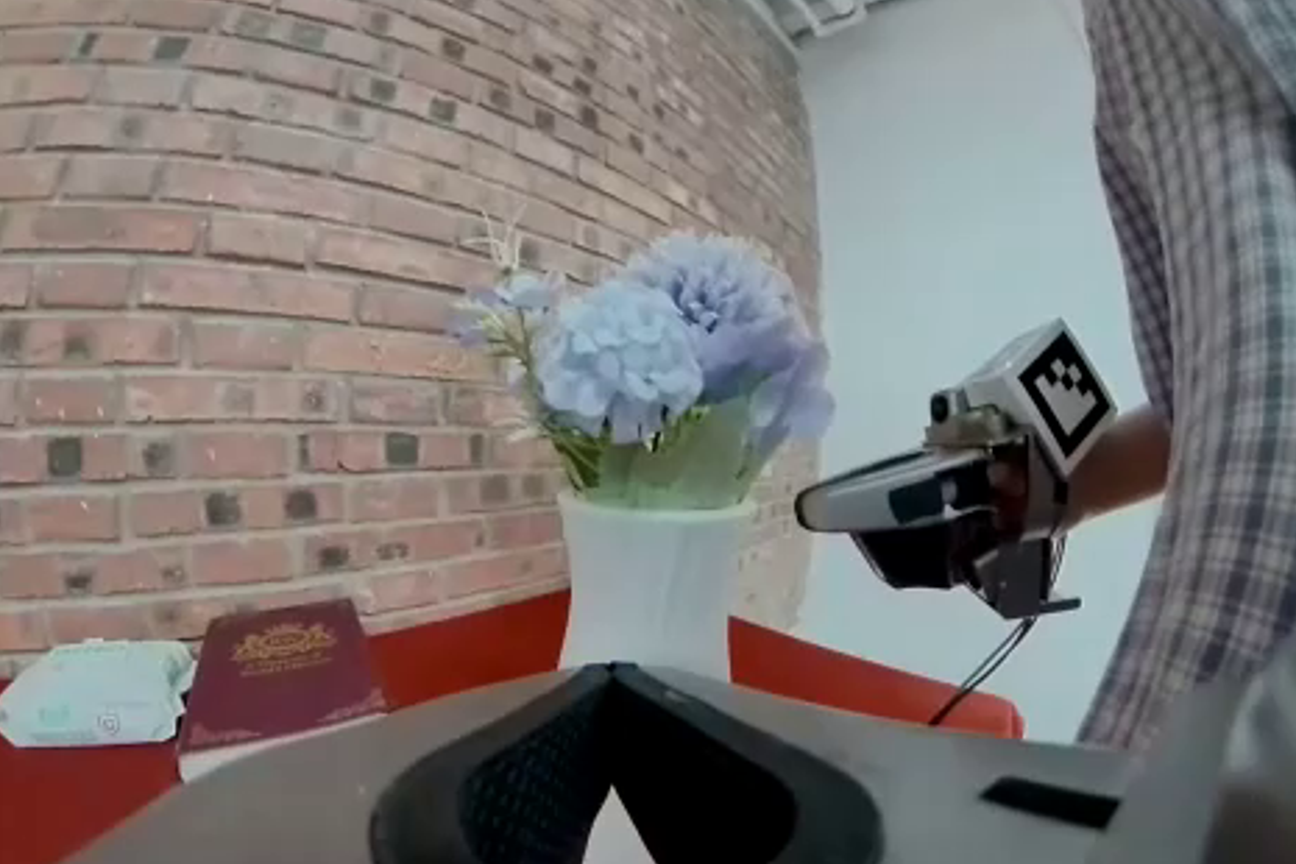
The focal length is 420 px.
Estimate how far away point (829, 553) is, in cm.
134.0
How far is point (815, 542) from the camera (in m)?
1.374
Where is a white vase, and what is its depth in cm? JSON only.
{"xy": [653, 578], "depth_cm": 13.7}
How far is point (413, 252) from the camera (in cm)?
46.5
